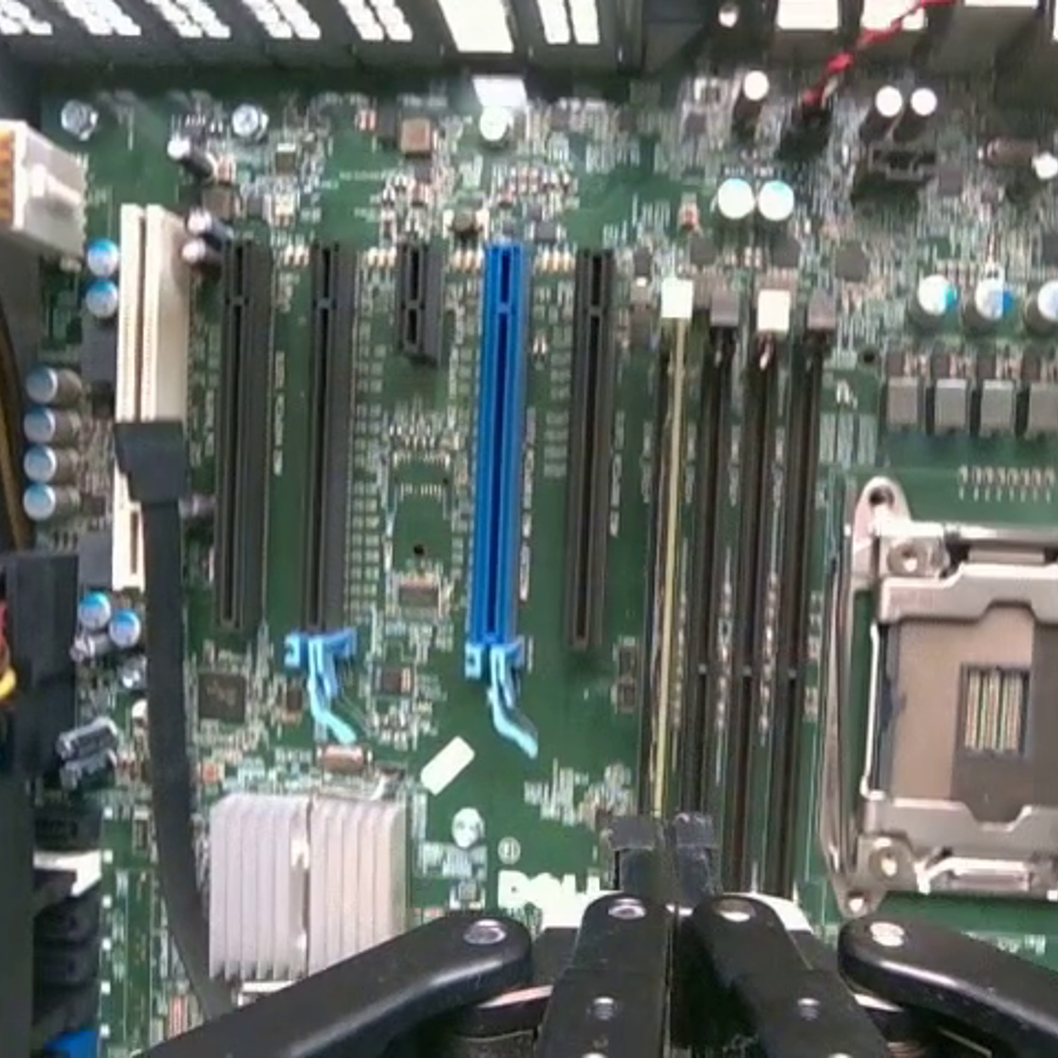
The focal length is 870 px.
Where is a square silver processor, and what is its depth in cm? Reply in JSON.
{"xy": [1008, 783], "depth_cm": 19.7}
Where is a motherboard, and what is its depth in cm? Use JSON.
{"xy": [693, 441], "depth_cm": 20.0}
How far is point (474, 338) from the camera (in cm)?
20.3
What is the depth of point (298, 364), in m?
0.205
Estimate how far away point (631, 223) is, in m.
0.200
